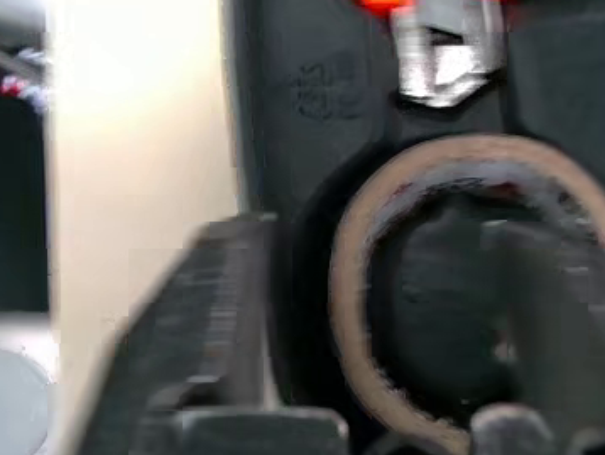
How far into the scene is the small grey tape roll at [362, 256], counting from the camera?
A. 11.5 cm
B. 115.8 cm
C. 53.7 cm
D. 24.9 cm
=> A
distance from the small grey tape roll at [362, 256] to pixel [245, 38]?
A. 4.5 cm
B. 2.2 cm
C. 1.1 cm
D. 9.2 cm
=> A
Please tell me the depth of pixel [245, 38] as seen from the camera.
A. 37.6 cm
B. 25.9 cm
C. 17.8 cm
D. 12.2 cm
=> D
